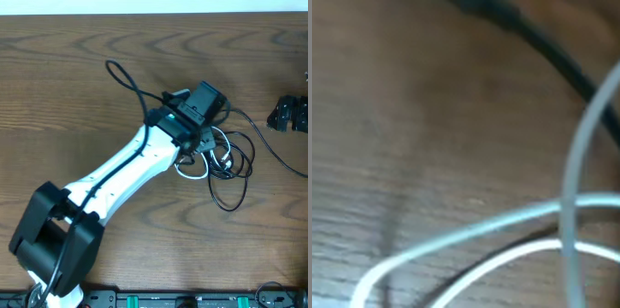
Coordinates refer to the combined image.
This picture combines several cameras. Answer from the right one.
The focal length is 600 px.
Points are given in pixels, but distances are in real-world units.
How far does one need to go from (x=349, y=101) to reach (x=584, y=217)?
7.7cm

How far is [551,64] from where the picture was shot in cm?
18.0

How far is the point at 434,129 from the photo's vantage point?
0.593 ft

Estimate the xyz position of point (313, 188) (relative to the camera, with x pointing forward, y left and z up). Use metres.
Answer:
(0.181, 0.042, -0.010)

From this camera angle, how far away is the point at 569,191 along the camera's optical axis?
0.18 m

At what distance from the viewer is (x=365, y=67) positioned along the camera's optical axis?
179 millimetres

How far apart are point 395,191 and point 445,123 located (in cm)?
2.5

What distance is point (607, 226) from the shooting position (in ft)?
0.61

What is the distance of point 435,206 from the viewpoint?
183 mm

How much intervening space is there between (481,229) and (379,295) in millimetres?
36

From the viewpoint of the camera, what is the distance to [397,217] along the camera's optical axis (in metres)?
0.18

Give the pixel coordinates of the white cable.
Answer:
(571, 224)

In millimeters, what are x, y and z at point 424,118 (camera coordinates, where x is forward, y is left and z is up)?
(180, 11, 10)

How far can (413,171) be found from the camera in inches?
7.14
